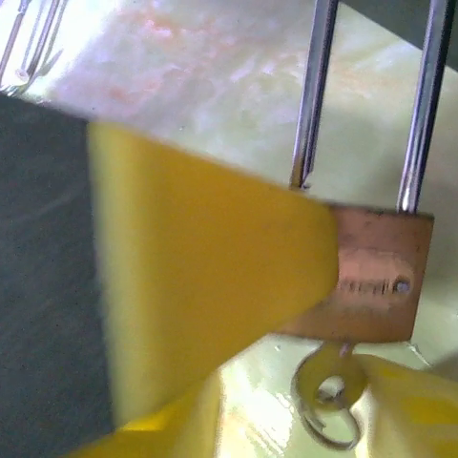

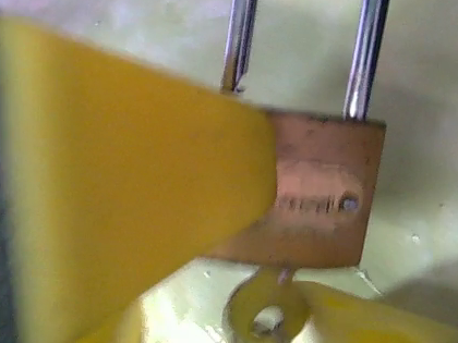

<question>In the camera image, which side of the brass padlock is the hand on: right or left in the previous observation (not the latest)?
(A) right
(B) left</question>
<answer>(B) left</answer>
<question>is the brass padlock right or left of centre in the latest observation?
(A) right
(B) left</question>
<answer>(A) right</answer>
